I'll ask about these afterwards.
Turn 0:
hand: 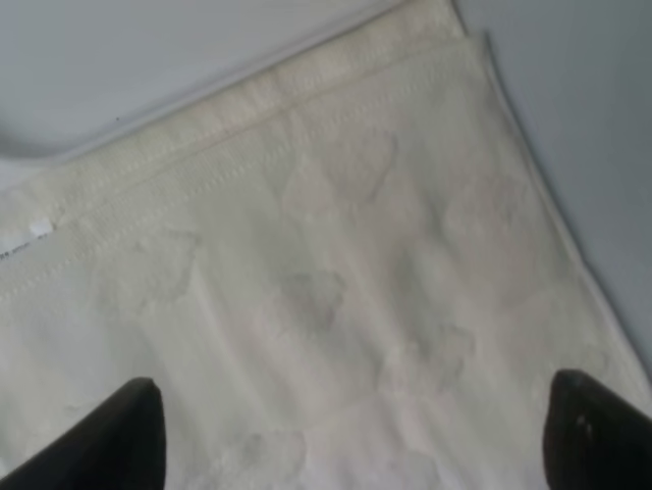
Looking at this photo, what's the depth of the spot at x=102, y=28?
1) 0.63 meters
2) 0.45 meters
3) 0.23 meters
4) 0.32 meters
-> 3
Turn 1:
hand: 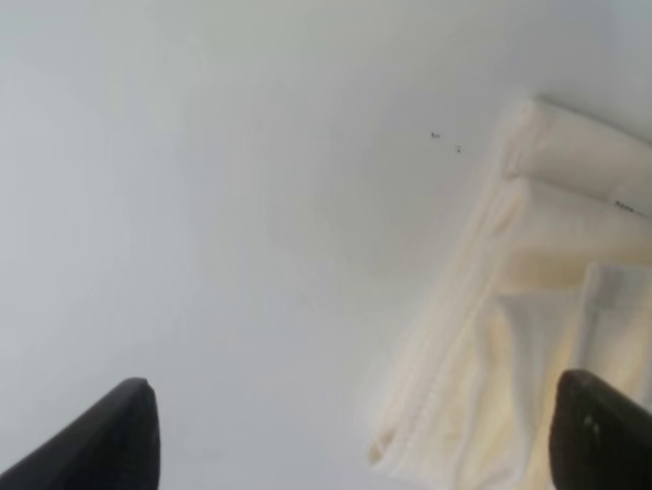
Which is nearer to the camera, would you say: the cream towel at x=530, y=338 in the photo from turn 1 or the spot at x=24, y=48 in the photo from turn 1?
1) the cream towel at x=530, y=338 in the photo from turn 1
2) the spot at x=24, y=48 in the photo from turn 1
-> 2
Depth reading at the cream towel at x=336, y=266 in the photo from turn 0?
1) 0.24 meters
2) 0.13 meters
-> 1
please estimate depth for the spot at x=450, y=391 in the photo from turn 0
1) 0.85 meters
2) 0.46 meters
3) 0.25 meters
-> 3
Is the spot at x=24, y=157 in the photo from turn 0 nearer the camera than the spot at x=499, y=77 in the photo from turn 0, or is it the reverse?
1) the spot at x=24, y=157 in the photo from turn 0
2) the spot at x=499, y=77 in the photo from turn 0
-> 1
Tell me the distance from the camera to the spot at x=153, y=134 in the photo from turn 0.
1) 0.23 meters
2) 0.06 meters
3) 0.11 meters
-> 1
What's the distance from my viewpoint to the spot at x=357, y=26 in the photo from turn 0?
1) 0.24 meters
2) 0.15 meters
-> 1
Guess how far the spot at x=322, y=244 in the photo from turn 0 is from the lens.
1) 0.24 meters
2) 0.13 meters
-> 1
